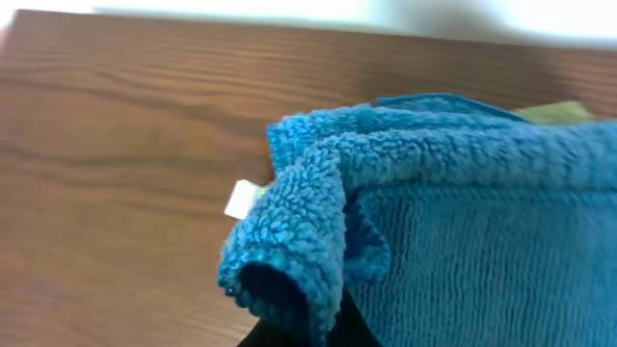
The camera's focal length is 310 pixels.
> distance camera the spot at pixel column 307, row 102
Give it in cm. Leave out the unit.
23.7
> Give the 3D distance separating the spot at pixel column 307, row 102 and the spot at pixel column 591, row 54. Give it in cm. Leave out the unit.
19.3
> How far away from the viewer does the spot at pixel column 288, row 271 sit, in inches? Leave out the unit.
2.6
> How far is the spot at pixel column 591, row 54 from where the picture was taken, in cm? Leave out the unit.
20.6
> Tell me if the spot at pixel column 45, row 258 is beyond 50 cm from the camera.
No.
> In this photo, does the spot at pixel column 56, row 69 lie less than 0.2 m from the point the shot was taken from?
No.
